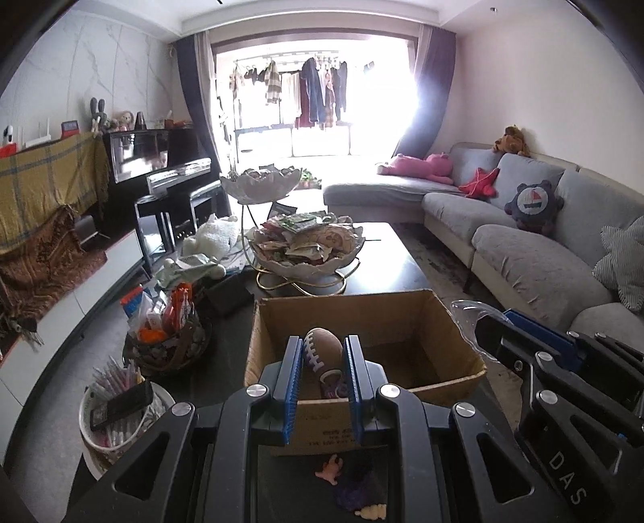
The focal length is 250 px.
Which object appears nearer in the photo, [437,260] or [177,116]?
[437,260]

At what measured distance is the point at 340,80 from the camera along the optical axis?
2.518 metres

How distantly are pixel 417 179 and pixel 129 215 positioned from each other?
2.329 meters

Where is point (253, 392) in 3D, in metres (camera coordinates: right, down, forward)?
(-0.024, 0.040, 0.079)

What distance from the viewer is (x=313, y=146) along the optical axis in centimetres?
330.6

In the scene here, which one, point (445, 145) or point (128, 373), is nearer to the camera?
point (128, 373)

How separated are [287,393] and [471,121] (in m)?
2.935

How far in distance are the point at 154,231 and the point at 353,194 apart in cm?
177.2

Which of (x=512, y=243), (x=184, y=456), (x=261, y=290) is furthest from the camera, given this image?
(x=512, y=243)

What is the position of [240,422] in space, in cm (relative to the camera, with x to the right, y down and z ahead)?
(-2.5, 4.3, 6.4)

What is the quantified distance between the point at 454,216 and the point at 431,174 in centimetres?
105.8

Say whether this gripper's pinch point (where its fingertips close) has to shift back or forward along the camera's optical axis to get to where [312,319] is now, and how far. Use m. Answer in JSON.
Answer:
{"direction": "forward", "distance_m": 0.184}

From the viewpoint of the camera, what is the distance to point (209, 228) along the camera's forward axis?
0.654 meters

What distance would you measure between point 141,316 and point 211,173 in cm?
239.2

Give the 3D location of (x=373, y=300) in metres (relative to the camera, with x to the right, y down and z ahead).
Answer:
(0.064, 0.025, 0.311)

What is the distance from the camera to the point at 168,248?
6.219ft

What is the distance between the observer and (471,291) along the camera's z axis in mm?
1240

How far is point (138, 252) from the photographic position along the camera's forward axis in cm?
135.7

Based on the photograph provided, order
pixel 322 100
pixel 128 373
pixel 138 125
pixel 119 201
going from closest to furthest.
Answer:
1. pixel 128 373
2. pixel 119 201
3. pixel 138 125
4. pixel 322 100

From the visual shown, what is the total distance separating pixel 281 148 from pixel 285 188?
344.8cm

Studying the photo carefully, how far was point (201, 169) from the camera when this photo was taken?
6.405 feet

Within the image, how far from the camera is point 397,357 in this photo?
332 mm

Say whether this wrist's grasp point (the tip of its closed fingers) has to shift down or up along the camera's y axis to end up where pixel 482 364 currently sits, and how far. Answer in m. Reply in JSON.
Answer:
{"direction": "down", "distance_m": 0.051}

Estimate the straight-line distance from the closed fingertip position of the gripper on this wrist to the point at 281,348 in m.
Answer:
0.211

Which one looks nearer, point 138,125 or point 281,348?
point 281,348

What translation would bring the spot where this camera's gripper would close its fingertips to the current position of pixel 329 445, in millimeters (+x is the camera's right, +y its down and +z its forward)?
(9, 153, 107)

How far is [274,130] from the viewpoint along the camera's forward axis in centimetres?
320.3
